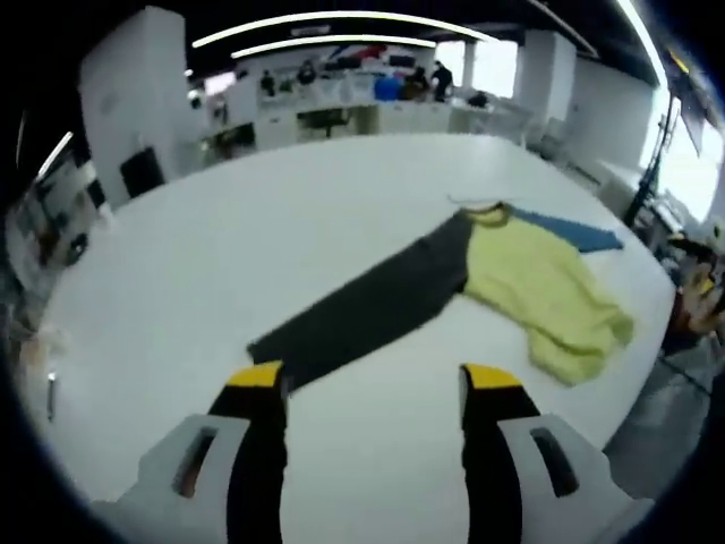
What's the distance to the spot at (341,349) from the camera position?
[1] 27.7 cm
[2] 51.0 cm
[1]
Give me the range from the camera to the spot at (321,272).
[1] 62.1 cm
[2] 36.9 cm
[2]
How far is the spot at (257,325) from me, looking through this camera?
[1] 29.6 cm
[2] 7.7 cm
[3] 3.9 cm
[4] 15.1 cm
[1]
The spot at (267,109) further away than the spot at (508,286)?
[1] No
[2] Yes
[2]
Given the spot at (349,60) and the spot at (557,194), return the one farther from the camera.
[1] the spot at (557,194)
[2] the spot at (349,60)
[2]
The spot at (349,60) to the spot at (321,272), how far?
[1] 306.3 cm
[2] 606.8 cm
[2]
